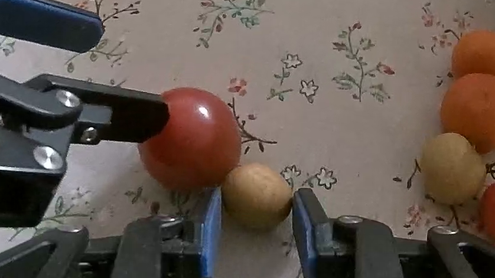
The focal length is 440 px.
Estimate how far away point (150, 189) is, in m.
0.187
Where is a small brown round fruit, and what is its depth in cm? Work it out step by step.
Pixel: (256, 193)
Edge pixels: (230, 173), (283, 220)
Size in the image = sqrt((283 - 230)^2 + (220 - 173)^2) = 71 px
Real size ≈ 2.6 cm
Distance from the camera = focal length * real size / size in the image = 440 * 2.6 / 71 = 16.1 cm
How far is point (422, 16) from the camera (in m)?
0.237
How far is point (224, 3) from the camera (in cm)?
25.6
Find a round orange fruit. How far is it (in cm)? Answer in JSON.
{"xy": [479, 105], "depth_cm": 16.8}
